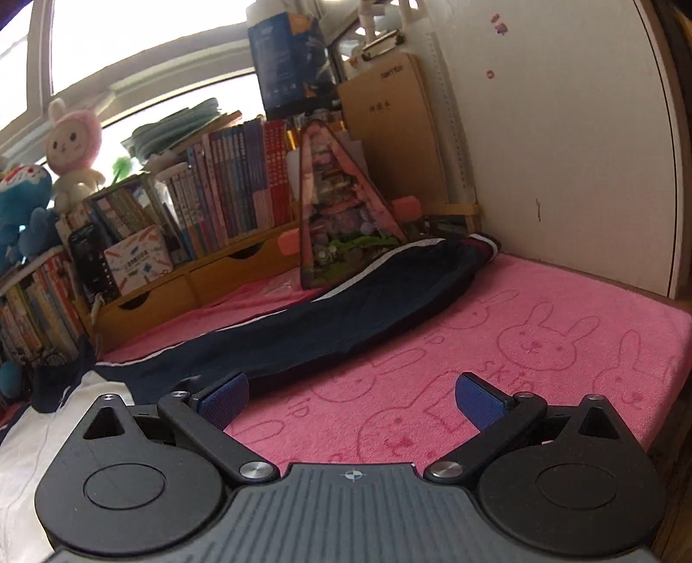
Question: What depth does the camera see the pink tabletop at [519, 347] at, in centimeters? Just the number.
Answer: 23.2

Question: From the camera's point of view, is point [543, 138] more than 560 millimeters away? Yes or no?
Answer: no

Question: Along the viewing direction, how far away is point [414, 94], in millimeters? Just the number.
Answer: 410

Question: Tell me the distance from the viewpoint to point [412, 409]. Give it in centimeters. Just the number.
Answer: 20.9

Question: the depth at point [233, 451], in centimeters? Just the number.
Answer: 6.2

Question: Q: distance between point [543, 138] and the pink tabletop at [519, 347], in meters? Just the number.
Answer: 0.243

